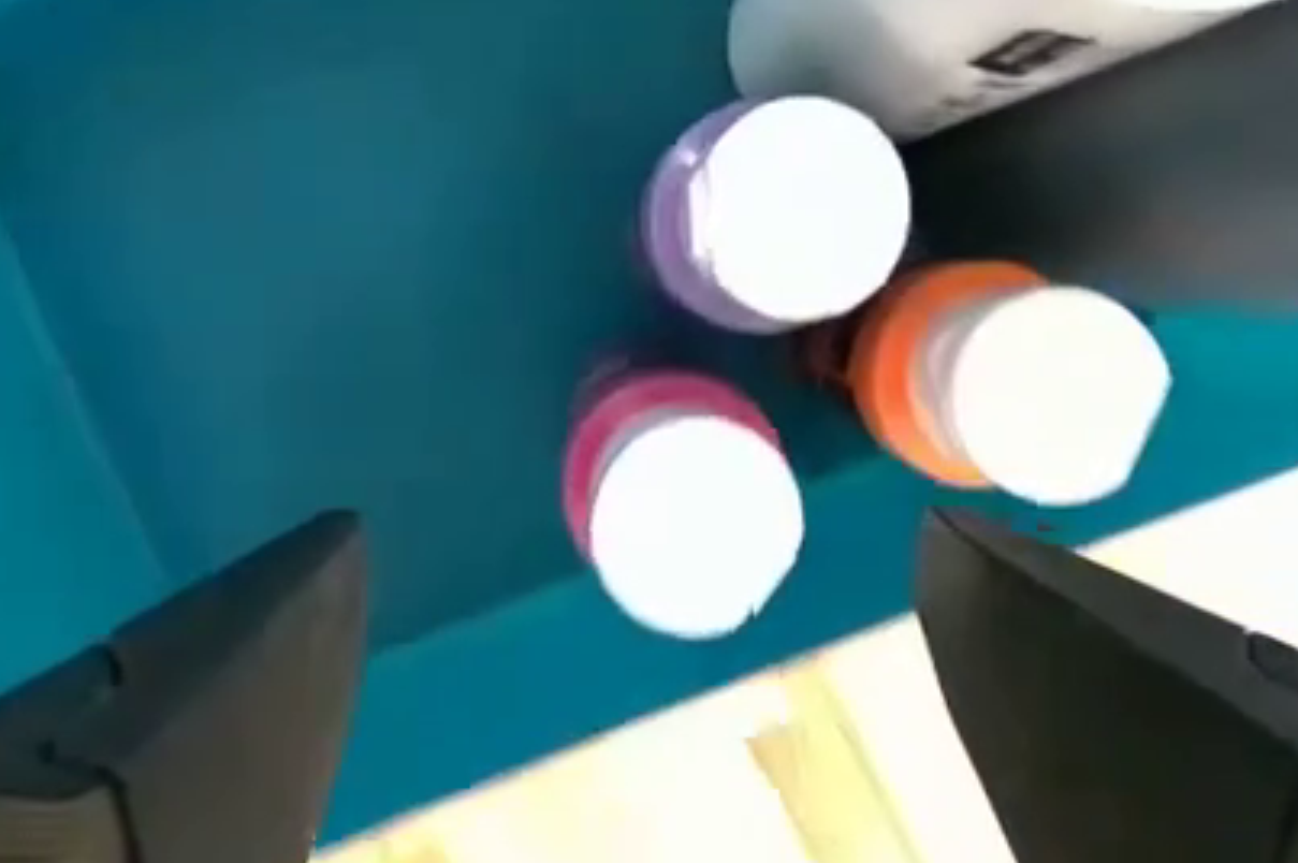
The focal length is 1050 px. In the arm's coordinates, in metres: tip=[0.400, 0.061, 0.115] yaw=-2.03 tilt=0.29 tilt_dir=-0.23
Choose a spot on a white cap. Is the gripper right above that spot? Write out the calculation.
White cap: pixel (697, 497)
Where the gripper would land: (663, 516)
Gap right in the image: about 0.004 m
Gap up in the image: about 0.002 m
Image right, in the arm's axes = (cos(yaw), sin(yaw)) = (cos(-2.03), sin(-2.03)) = (-0.443, -0.896)
Image up, in the arm's axes = (-sin(yaw), cos(yaw)) = (0.896, -0.443)
Move = gap right * image right + gap up * image up = 0.004 * (-0.443, -0.896) + 0.002 * (0.896, -0.443) = (0.000, -0.004) m
Target = tip + move = (0.400, 0.061) + (0.000, -0.004) = (0.400, 0.057) m
Length of the move = sqrt(0.000^2 + (-0.004)^2) = 0.004 m
Lined up (within 0.02 m)? 0.004 < 0.02, so yes
